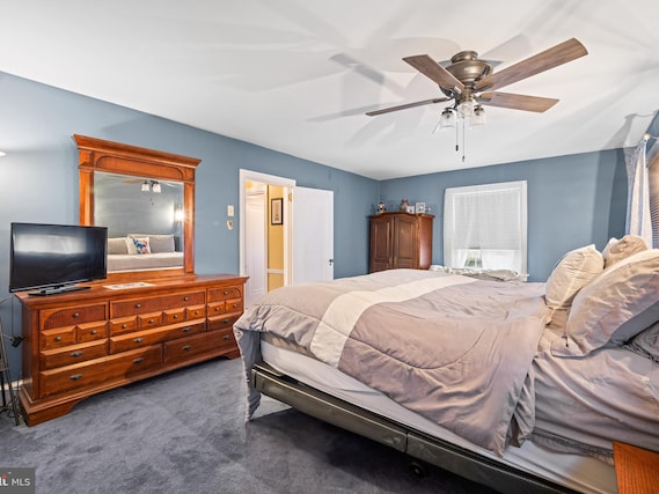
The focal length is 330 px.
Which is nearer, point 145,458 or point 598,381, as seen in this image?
point 598,381

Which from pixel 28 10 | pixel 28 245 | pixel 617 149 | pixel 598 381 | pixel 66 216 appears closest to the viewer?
pixel 598 381

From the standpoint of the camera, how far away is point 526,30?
1937 mm

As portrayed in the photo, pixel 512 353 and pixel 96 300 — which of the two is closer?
pixel 512 353

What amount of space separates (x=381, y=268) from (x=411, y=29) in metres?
4.47

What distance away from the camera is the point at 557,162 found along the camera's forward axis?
4.75 m

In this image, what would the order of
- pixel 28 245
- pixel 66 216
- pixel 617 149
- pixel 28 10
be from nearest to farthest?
1. pixel 28 10
2. pixel 28 245
3. pixel 66 216
4. pixel 617 149

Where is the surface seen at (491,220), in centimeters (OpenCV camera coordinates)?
(256, -42, 530)

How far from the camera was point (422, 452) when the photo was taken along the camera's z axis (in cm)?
150

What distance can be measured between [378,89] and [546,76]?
1.22 m

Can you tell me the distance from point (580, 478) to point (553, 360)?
416 mm

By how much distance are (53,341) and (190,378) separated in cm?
107

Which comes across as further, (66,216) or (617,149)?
(617,149)

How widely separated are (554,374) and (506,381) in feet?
0.58

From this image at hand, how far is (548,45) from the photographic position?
210cm

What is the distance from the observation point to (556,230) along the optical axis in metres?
4.80

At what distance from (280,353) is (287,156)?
3297 mm

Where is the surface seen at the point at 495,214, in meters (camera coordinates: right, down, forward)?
(2.60, -0.51, 5.26)

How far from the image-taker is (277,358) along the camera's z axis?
203 cm

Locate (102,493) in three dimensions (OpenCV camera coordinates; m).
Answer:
(-1.09, 1.19, 1.58)

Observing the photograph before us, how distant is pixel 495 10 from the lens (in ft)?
5.79

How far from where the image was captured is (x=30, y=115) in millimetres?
2552

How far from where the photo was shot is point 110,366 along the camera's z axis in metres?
2.51
